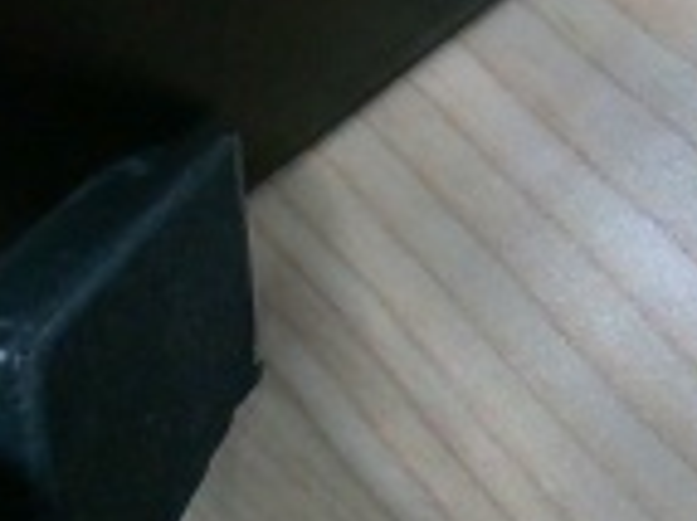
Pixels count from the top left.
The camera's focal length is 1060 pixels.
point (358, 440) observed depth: 10.3 cm
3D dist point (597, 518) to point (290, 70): 5.0 cm
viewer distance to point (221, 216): 8.5 cm
